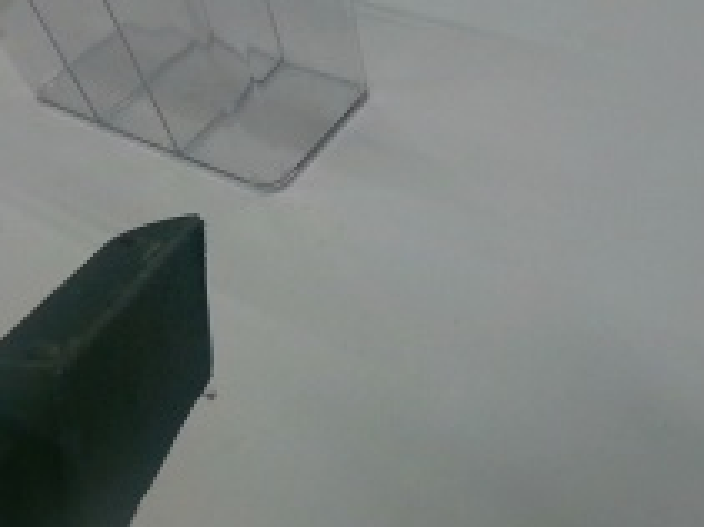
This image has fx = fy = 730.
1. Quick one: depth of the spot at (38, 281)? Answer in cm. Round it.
Roughly 23 cm
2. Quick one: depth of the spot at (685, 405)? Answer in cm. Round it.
Roughly 17 cm
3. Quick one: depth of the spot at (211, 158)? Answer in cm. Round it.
Roughly 24 cm
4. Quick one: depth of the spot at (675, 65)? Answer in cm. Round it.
Roughly 24 cm
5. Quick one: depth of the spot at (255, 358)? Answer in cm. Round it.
Roughly 20 cm
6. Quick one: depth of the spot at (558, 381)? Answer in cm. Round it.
Roughly 18 cm
